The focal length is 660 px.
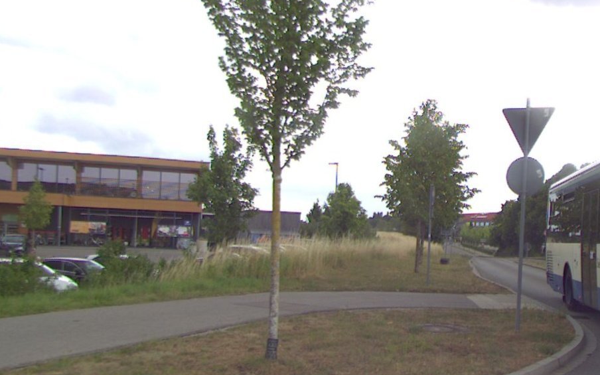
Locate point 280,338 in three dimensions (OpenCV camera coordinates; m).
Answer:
(-0.25, 1.89, 8.57)

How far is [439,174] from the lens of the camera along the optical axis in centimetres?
2376

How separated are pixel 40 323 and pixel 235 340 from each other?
305cm

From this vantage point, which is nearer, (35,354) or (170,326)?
(35,354)

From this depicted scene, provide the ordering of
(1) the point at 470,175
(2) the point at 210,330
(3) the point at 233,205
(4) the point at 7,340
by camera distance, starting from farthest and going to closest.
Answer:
(3) the point at 233,205 → (1) the point at 470,175 → (2) the point at 210,330 → (4) the point at 7,340

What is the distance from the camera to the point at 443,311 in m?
12.0

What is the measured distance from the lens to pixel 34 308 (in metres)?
11.1

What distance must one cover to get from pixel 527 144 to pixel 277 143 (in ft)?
15.9

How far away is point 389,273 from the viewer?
69.2 ft

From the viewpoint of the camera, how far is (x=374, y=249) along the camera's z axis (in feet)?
102

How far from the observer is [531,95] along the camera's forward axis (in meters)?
9.97

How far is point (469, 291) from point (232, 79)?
39.9ft

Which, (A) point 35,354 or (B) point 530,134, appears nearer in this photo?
(A) point 35,354

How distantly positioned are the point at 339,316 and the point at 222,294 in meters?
4.29

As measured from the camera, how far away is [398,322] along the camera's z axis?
10.7 m

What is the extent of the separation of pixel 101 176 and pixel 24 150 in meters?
14.3

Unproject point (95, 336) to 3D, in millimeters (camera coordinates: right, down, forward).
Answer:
(-2486, 1777, 8324)

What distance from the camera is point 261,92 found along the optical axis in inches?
278

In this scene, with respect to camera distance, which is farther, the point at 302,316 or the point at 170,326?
the point at 302,316

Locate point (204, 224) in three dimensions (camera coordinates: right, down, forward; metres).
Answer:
(-3.62, 1.36, 25.66)

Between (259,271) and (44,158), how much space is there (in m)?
51.5

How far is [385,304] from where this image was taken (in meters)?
13.1

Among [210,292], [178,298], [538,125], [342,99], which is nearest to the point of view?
[342,99]
